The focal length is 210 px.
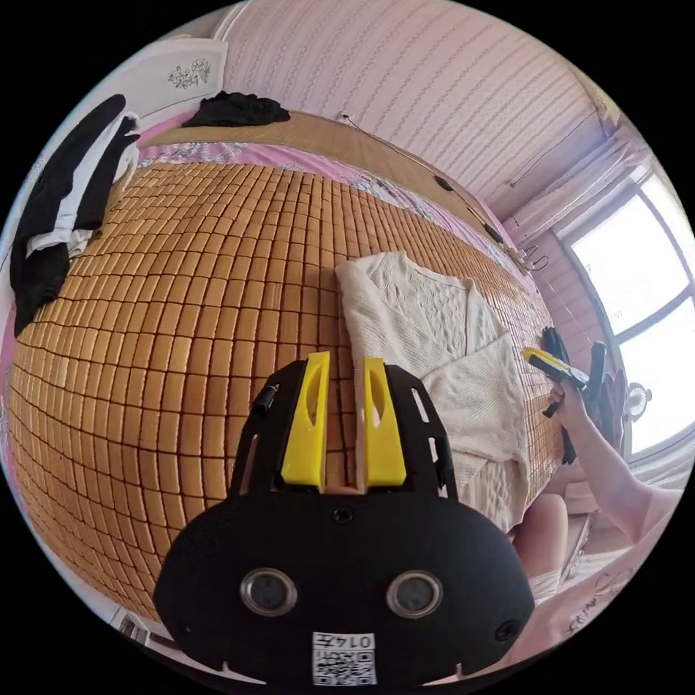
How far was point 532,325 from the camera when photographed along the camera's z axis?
737 millimetres

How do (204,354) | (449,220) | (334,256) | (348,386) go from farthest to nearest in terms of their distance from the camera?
(449,220), (334,256), (348,386), (204,354)

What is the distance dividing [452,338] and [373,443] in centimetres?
39.0

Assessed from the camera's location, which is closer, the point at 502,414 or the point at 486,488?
the point at 486,488

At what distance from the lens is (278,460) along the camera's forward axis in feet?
0.208

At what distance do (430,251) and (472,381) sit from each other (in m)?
0.356

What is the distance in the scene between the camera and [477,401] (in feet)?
1.147

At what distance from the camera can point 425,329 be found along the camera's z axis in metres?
0.359

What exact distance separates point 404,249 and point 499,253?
2.896 feet

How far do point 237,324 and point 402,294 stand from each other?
0.275 metres

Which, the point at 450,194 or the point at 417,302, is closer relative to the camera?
the point at 417,302

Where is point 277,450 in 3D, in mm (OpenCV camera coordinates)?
(-25, 37, 66)

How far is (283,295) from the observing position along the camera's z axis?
0.897ft

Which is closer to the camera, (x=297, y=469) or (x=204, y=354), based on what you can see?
(x=297, y=469)

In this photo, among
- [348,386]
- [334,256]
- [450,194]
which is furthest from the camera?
[450,194]

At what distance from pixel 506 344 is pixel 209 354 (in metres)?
0.682

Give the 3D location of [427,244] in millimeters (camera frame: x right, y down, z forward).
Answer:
(228, -294, 520)

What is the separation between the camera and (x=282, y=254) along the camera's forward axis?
0.297 m

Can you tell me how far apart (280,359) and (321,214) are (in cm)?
32.2

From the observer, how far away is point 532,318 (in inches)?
30.69

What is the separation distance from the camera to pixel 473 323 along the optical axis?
17.89 inches

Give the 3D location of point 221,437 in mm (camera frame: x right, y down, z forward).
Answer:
(-134, 95, 183)

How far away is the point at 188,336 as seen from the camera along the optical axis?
8.10 inches
